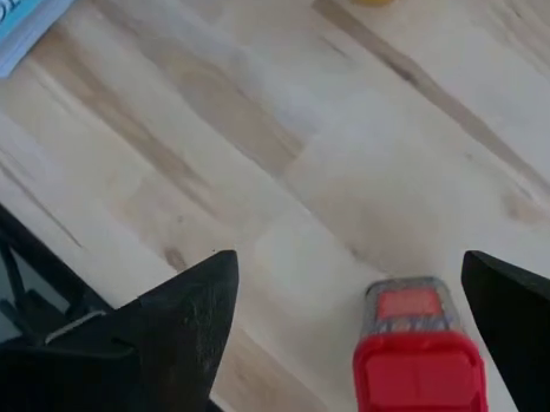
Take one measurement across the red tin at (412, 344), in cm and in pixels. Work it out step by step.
Physical size ≈ 4.3 cm
Endpoints: (358, 344), (476, 344)
Size in the image = 476 - 358 = 118 px
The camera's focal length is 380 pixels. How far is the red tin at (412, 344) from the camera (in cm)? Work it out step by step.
Depth = focal length · physical size / size in the image = 380 · 4.3 / 118 = 13.8 cm
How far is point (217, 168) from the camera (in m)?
0.23
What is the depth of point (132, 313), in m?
0.07
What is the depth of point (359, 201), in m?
0.22
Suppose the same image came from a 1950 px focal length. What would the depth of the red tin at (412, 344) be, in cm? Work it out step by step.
Depth = focal length · physical size / size in the image = 1950 · 4.3 / 118 = 71.1 cm
